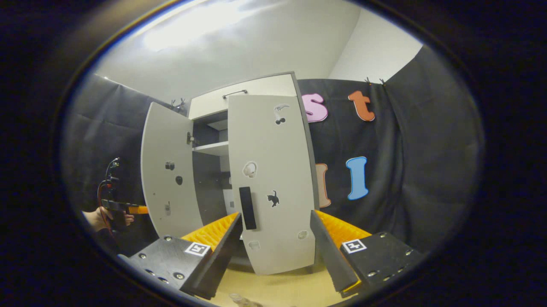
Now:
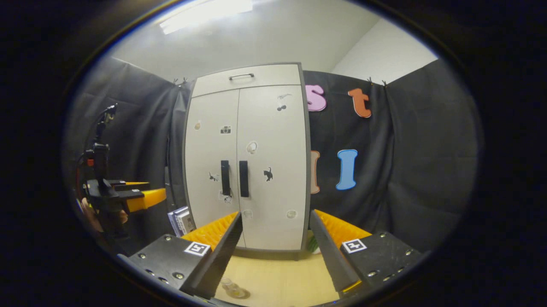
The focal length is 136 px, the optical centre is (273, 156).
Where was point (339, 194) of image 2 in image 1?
[352, 203]
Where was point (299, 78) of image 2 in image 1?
[294, 88]
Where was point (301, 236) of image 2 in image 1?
[314, 253]
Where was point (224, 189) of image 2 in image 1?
hidden
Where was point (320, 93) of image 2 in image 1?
[320, 101]
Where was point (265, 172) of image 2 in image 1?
[269, 197]
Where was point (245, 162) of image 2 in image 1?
[247, 188]
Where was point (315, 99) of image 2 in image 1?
[315, 108]
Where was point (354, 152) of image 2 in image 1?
[363, 158]
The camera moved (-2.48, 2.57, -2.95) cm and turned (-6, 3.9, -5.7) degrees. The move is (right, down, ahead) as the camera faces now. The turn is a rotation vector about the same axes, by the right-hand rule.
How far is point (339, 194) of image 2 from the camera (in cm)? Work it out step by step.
In image 1: (352, 203)
Lens distortion: too large to triangulate
Depth by eye ~ 82.8 cm
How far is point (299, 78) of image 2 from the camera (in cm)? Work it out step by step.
In image 1: (294, 88)
Lens distortion: too large to triangulate
Depth by eye ~ 48.7 cm
